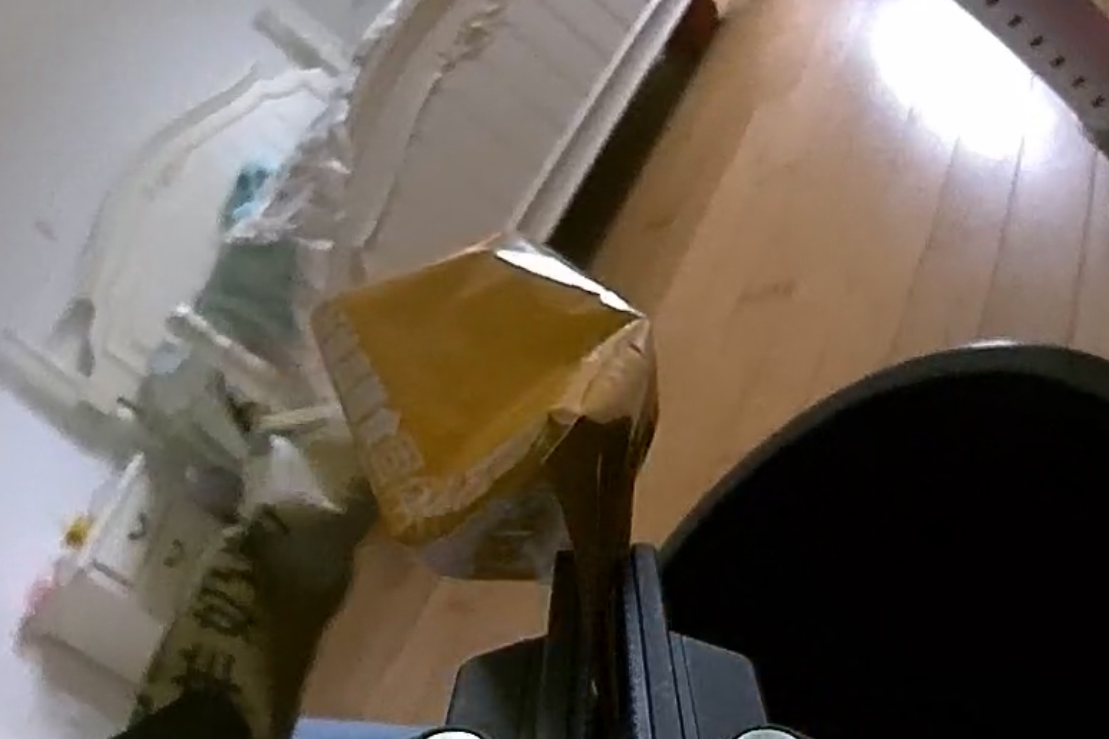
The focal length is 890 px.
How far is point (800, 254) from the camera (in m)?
1.405
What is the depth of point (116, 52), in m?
3.354
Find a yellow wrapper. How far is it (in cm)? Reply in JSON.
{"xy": [492, 377], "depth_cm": 12.6}
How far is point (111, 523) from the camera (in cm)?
249.1
